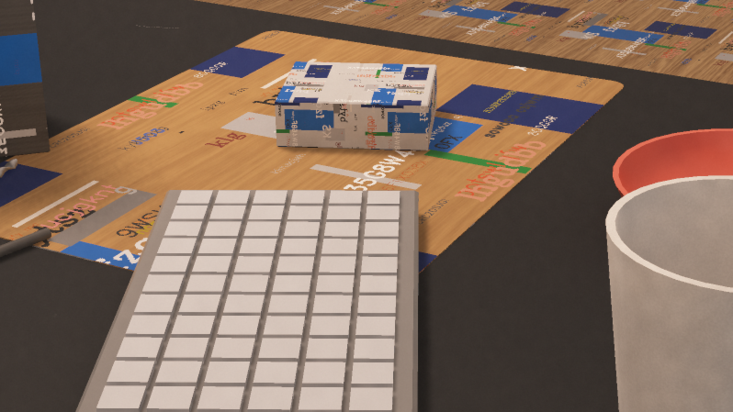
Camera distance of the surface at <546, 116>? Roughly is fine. 855 millimetres
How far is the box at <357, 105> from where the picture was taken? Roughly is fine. 798 millimetres
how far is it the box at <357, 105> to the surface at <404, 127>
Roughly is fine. 29 millimetres
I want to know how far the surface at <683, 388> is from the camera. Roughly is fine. 428 millimetres
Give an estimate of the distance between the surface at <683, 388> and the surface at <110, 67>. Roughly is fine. 610 millimetres
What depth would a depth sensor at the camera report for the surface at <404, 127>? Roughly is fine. 800 millimetres
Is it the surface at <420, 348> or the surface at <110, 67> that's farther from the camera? the surface at <110, 67>
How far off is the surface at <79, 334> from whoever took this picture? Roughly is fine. 616 millimetres
